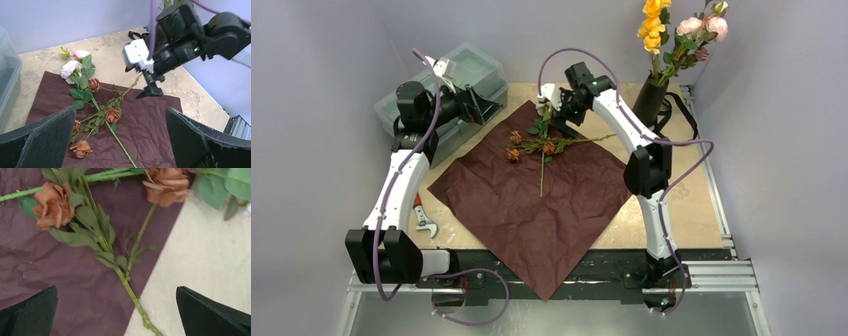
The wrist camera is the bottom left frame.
Could you work out how far sideways the hand has to go to line up with the brown rose at (166, 183)?

Right 1.9in.

Sideways adjustment for the thin green stem at (134, 297)?

Right 0.9in.

How far must the jaws travel forward to reach the level of the thin green stem at (134, 297)?

2.9in.

